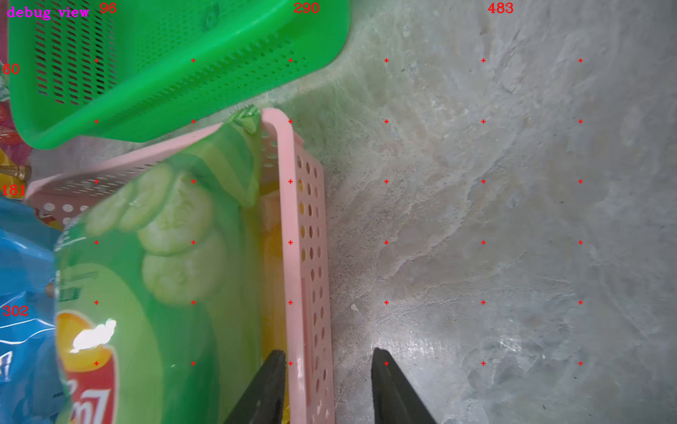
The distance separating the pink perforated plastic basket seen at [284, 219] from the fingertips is 6.6 cm.
